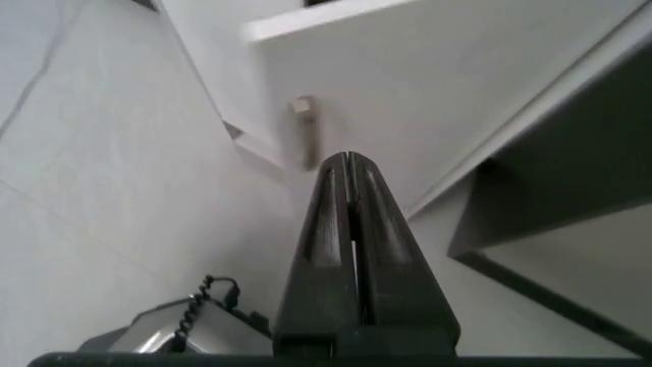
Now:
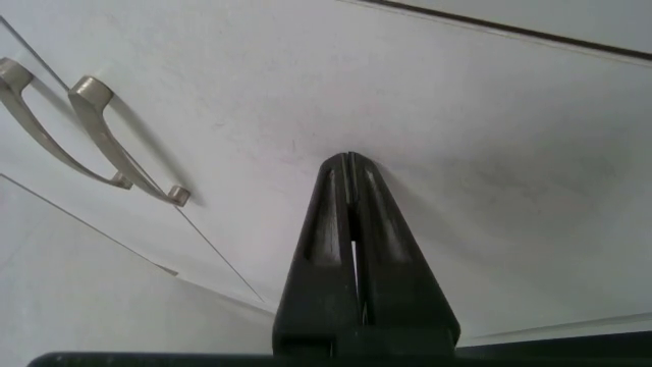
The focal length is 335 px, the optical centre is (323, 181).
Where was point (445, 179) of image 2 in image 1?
out of view
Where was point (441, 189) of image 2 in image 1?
out of view
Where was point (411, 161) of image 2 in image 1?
out of view
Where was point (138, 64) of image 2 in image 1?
out of view
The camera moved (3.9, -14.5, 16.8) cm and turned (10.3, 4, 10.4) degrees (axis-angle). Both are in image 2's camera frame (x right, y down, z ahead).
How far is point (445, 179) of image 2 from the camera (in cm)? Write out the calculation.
In image 1: out of view, so can't triangulate
Estimated depth: about 15.8 cm
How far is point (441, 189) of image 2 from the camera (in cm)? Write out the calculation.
In image 1: out of view, so can't triangulate
Estimated depth: about 16.6 cm
